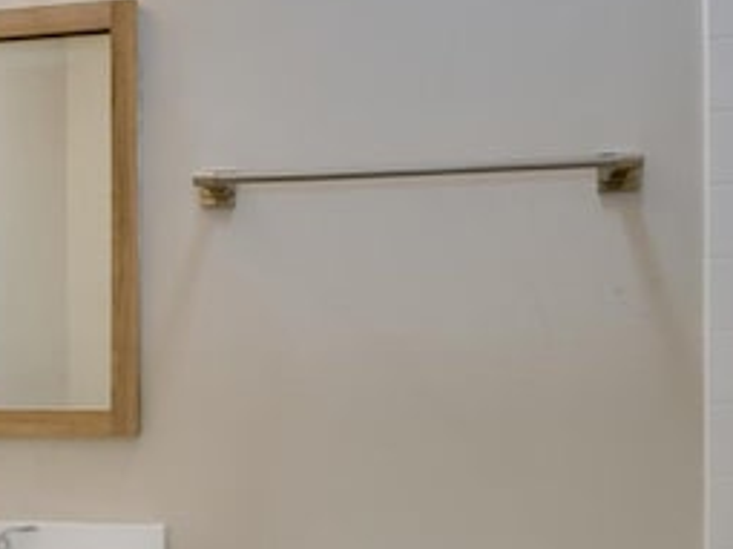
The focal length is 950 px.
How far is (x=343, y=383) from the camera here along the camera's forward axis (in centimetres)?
152

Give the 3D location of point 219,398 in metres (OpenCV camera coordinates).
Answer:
(-0.24, 0.20, 1.52)

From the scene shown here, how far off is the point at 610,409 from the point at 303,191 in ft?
1.88

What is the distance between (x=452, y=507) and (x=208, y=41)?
840 mm

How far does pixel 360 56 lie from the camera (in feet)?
5.12

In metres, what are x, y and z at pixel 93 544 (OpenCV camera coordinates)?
(-0.45, 0.44, 1.49)

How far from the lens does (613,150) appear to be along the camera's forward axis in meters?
1.53

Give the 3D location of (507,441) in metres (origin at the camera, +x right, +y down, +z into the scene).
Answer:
(0.21, 0.26, 1.51)

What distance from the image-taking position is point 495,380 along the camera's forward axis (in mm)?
1511

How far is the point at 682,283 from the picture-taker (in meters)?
1.52

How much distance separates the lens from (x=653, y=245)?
152 cm

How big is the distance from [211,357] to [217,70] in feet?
1.54

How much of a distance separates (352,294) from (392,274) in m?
0.07

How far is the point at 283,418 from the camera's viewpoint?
152 centimetres

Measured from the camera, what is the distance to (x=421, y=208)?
5.04ft

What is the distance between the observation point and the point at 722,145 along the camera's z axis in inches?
60.1

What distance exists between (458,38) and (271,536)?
32.8 inches

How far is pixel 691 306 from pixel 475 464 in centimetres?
39
